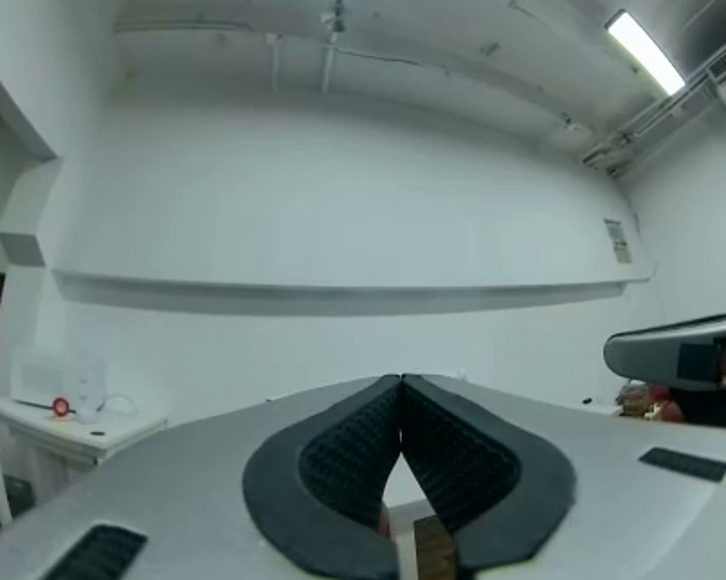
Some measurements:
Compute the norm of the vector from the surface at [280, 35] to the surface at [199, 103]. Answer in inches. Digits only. 30.7
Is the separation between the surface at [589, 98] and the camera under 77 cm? no
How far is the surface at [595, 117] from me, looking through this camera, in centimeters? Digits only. 198.5
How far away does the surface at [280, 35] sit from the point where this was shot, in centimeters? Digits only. 128.2
